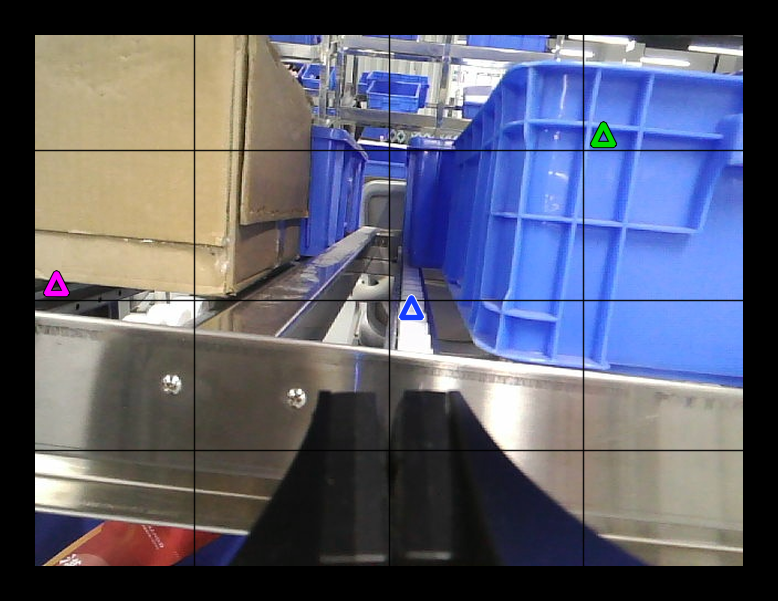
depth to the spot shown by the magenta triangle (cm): 41.2
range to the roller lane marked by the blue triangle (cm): 48.0
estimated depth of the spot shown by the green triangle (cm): 28.1
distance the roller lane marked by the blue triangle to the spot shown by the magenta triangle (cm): 27.9
